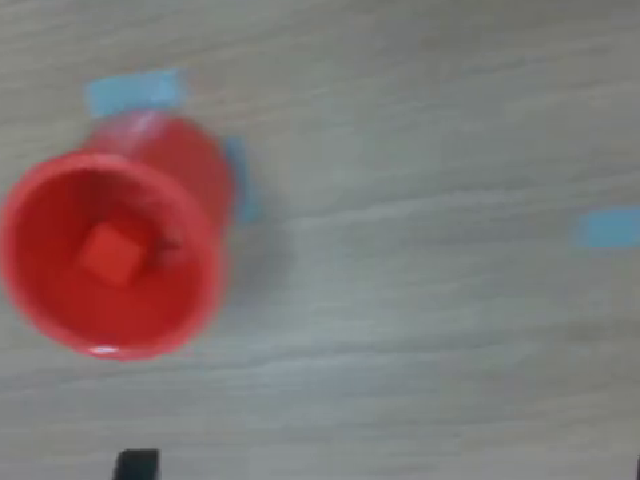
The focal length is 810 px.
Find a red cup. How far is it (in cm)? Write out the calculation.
Position in the image: (111, 230)
Opposite edges: (97, 356), (128, 112)
Span in pixels = √((128 − 97)² + (356 − 112)²) = 246 px
Actual span ≈ 10.8 cm
Distance from the camera = focal length × actual span ÷ span in pixels = 810 × 10.8 ÷ 246 = 35.6 cm
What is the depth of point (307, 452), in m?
0.448
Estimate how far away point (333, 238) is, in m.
0.387
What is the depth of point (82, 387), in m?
0.457
